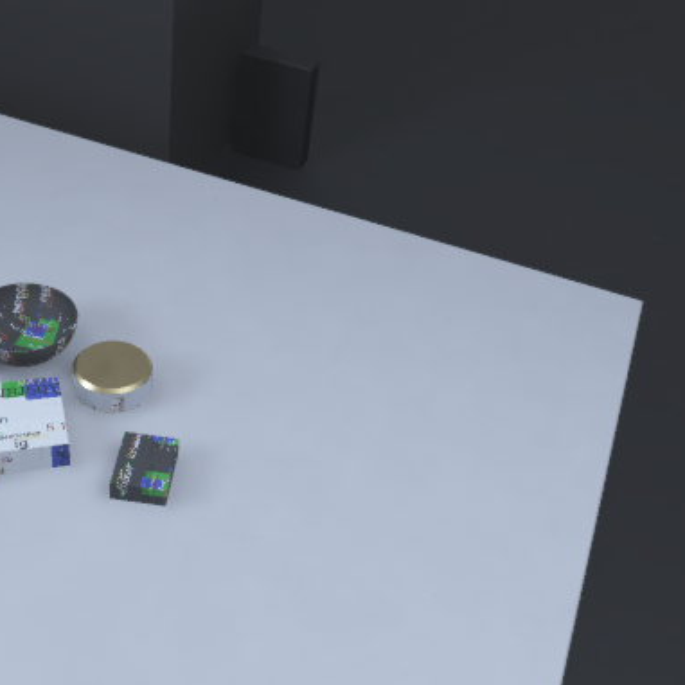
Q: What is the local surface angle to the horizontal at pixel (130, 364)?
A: 0 degrees.
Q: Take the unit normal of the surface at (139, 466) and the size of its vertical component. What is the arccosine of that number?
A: 0 degrees.
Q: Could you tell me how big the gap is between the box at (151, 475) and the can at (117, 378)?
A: 1.9 inches.
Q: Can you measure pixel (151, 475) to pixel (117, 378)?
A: 5.2 inches.
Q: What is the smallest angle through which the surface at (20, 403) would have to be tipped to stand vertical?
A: 90 degrees.
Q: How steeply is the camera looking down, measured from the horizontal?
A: 40 degrees.
